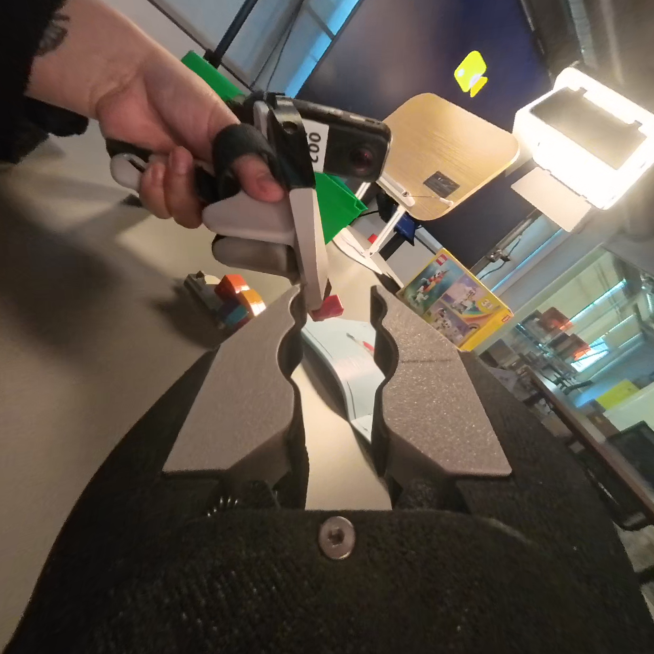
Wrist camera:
What's the distance to the yellow lego box at x=453, y=298 from the camera position? -> ~0.6 m.
Does the point at x=605, y=424 appear deeper in the image than the point at x=489, y=215? Yes or no? -> Yes.
How much distance separates the camera from the point at x=182, y=31? -> ~2.1 m.
